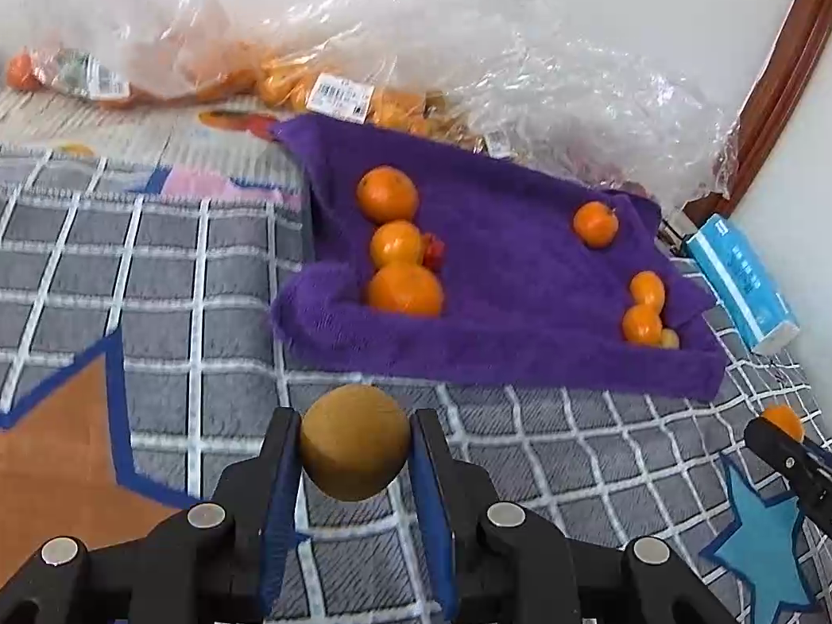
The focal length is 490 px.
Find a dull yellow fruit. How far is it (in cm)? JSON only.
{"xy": [354, 436], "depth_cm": 10.7}
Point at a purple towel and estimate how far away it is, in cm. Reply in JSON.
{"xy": [535, 304], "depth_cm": 32.0}
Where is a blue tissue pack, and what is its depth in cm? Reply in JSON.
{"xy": [721, 250], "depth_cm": 43.0}
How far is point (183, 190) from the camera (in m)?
0.298
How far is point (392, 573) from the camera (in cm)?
16.9
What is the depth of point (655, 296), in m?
0.345
